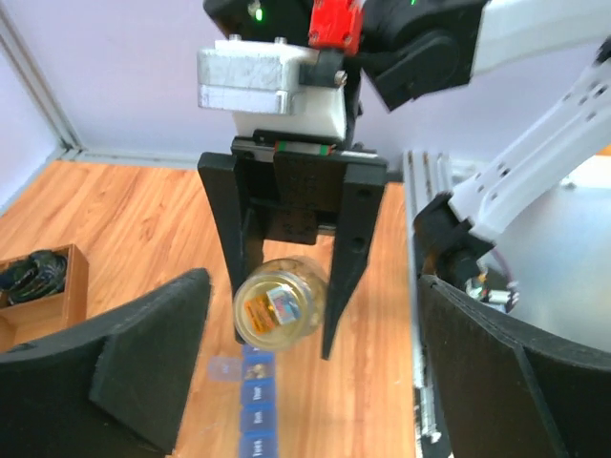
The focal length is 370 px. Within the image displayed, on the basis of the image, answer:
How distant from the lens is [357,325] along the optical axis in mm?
504

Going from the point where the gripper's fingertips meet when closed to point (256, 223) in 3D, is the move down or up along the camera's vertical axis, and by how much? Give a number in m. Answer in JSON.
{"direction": "up", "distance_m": 0.024}

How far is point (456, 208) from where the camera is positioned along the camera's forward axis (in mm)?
428

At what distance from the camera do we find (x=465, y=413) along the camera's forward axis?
3.95 inches

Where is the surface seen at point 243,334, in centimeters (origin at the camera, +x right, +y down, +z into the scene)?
(-3.5, 5.2, 19.1)

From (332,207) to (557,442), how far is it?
17.4 cm

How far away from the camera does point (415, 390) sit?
0.447m

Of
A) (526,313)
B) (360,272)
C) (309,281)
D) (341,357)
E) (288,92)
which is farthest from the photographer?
(526,313)

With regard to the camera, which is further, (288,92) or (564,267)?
(564,267)

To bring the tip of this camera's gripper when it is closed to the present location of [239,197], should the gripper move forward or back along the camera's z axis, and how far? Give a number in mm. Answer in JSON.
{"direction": "forward", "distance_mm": 56}

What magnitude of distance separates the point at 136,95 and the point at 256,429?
65.0 centimetres

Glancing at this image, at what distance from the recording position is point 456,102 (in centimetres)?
66.0

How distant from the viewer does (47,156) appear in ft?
2.549

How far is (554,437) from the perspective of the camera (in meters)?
0.065

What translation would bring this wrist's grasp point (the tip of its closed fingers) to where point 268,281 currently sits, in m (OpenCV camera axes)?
(-0.021, 0.007, 0.041)

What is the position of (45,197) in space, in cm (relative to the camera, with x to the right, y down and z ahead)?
(-49.0, -6.3, 67.9)

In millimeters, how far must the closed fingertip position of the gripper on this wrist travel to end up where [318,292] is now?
65

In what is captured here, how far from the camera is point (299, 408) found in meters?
0.435

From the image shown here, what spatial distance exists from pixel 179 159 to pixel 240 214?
0.640m

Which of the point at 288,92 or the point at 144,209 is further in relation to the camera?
the point at 144,209

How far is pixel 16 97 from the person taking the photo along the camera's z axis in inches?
27.58

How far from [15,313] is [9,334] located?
28mm

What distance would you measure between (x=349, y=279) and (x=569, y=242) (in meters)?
0.541

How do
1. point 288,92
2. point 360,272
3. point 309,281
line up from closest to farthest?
point 288,92 → point 309,281 → point 360,272

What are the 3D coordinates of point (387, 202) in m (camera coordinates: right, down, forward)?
(0.134, -0.052, 0.661)

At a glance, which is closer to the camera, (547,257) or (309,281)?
(309,281)

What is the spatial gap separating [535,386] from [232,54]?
143 mm
